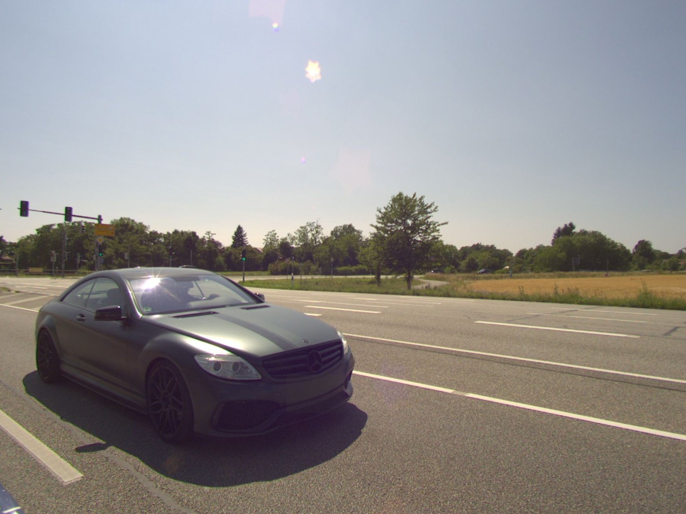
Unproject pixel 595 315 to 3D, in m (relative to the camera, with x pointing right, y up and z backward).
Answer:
(6.87, -1.56, -12.19)

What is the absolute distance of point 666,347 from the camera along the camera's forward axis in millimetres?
7051

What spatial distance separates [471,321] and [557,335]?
2.19m

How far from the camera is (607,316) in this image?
1198 centimetres

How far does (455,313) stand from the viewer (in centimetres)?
1221

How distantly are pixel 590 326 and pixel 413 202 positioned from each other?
2566 centimetres

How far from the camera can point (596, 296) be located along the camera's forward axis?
61.7 feet

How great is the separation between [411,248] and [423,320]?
70.3ft

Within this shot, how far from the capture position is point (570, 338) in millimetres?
7929

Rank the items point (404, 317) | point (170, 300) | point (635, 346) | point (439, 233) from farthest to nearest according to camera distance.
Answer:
point (439, 233)
point (404, 317)
point (635, 346)
point (170, 300)

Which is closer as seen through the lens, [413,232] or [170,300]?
[170,300]

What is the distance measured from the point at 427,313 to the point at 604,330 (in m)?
4.22

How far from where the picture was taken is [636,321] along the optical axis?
10.8 m

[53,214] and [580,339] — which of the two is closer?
[580,339]

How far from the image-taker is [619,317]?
11.9 metres

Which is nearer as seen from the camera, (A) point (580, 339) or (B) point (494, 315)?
(A) point (580, 339)

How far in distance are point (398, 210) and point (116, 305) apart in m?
28.4

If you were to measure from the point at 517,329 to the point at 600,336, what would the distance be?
143 cm

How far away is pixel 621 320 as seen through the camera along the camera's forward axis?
11.1 metres

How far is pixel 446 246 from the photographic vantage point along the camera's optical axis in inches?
1292

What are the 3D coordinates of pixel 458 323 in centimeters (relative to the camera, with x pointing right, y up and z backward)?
(256, -144, -975)

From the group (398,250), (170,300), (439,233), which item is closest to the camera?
(170,300)

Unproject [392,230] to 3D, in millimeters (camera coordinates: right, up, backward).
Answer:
(4042, 2149, -35623)
